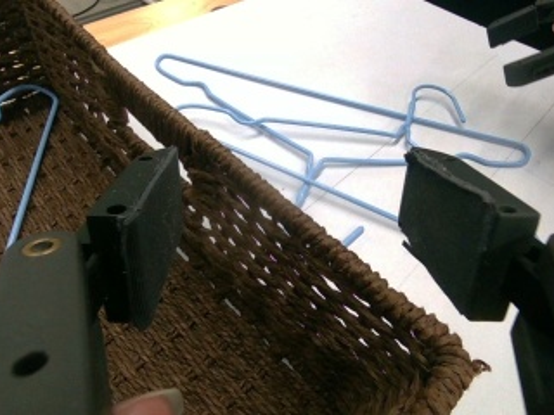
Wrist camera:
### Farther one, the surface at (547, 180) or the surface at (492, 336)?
surface at (547, 180)

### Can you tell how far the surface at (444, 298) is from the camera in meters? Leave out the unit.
0.270

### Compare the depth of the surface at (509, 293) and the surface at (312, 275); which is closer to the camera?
surface at (509, 293)

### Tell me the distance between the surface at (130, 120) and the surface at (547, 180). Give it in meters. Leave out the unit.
0.396

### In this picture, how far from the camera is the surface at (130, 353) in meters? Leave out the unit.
0.220

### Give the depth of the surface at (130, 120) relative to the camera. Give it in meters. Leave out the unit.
0.346

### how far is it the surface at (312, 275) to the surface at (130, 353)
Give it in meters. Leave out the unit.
0.130

